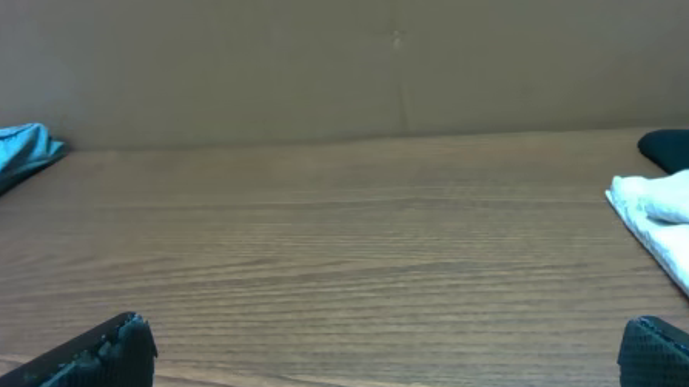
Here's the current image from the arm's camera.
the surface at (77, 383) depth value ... 3.1 inches.
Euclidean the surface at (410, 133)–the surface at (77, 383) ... 23.1 inches.
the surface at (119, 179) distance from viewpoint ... 26.6 inches.
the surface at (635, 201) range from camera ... 16.1 inches.
